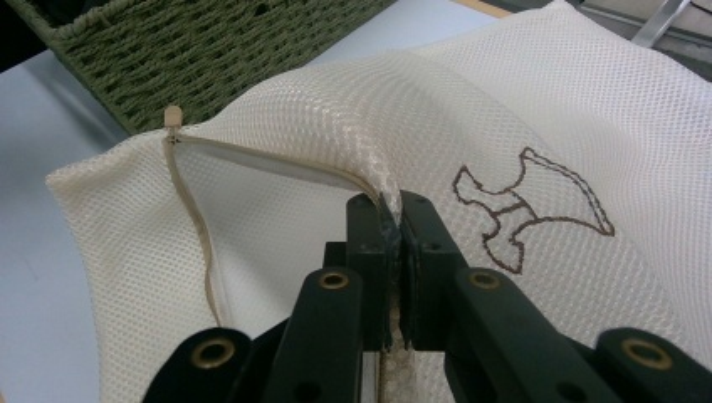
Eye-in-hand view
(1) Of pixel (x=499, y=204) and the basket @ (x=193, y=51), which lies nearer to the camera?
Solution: pixel (x=499, y=204)
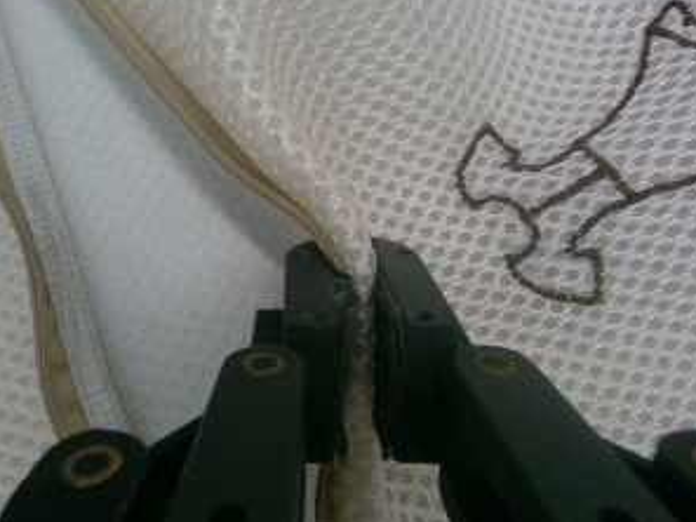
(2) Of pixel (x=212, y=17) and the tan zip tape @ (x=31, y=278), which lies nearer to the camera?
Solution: pixel (x=212, y=17)
